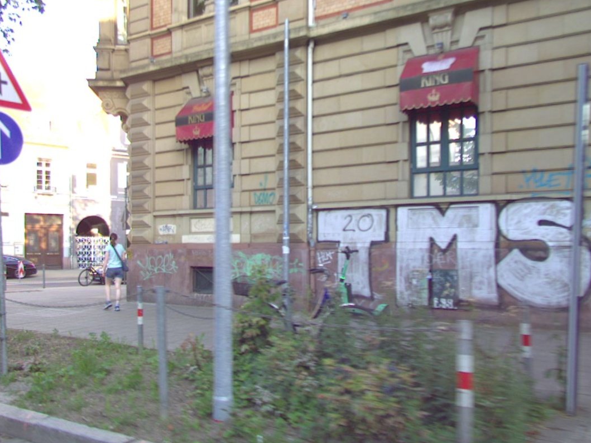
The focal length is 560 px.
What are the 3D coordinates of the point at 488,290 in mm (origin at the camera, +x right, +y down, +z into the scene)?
(2984, 1048, 8809)

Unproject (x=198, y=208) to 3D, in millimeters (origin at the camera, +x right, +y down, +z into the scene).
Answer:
(-2084, -266, 11897)

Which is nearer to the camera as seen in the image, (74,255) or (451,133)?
(451,133)

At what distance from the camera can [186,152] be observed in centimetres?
1196

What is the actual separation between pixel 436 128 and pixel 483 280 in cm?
257

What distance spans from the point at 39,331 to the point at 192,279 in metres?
3.54

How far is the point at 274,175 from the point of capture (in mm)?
10869

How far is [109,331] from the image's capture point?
8.67m

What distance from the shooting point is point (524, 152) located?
8.77 m

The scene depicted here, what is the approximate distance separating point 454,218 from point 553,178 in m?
1.52

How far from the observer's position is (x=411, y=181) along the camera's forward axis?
9660 millimetres

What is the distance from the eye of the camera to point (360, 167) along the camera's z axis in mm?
10040

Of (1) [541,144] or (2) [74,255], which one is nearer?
(1) [541,144]

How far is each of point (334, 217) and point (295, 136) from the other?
165 cm

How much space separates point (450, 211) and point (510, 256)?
116cm

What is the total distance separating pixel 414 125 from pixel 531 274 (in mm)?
3043

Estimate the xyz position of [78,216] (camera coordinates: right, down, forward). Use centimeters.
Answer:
(-1487, -37, 3742)

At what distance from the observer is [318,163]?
1042cm

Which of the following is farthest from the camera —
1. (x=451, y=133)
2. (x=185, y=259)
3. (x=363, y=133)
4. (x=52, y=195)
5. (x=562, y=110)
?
(x=52, y=195)

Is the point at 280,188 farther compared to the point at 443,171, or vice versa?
the point at 280,188

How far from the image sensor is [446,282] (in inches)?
356

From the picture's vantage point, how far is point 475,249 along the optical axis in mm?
8944

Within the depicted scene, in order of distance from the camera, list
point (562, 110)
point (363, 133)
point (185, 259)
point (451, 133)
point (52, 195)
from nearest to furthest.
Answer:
1. point (562, 110)
2. point (451, 133)
3. point (363, 133)
4. point (185, 259)
5. point (52, 195)
